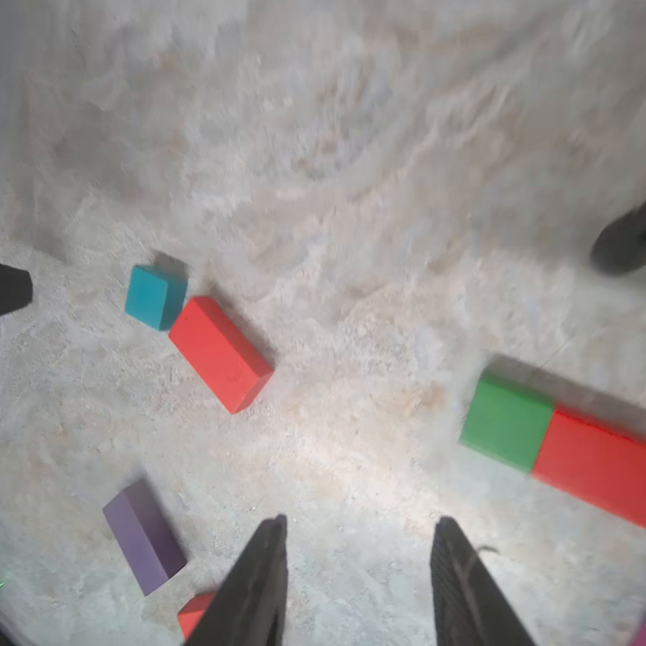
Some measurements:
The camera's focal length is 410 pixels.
Would moving the gripper 10 cm in its pointing direction leave it still before the red block at column 209, row 339? (Y/N) Y
how far the matte purple rectangular block at column 156, row 558 from gripper fingers 23.4 cm
how far sideways is the red block at column 209, row 339 from the tool tip Left by 8.7 cm
